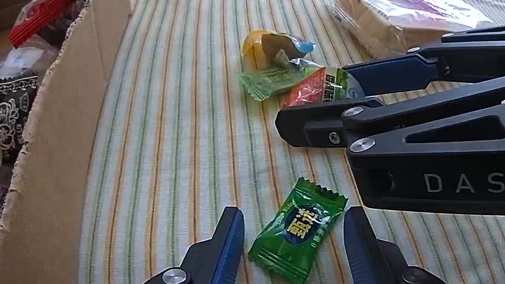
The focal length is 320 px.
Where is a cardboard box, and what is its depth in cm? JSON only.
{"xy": [60, 105], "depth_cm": 9.5}
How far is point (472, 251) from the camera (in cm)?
13.3
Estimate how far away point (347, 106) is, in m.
0.12
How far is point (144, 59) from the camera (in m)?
0.19
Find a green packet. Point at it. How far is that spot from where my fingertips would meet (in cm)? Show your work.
Where the fingertips would meet: pixel (293, 216), depth ≈ 13.1 cm
Green packet: pixel (290, 239), depth ≈ 12.0 cm
Ahead = object depth − fingertip depth = 12.0 − 13.1 = -1.1 cm
Right of the fingertips ≈ -0.1 cm
Down from the fingertips ≈ 0.7 cm
Distance = √(ahead² + right² + down²) = √((-1.1)² + (-0.1)² + 0.7²) = 1.3 cm
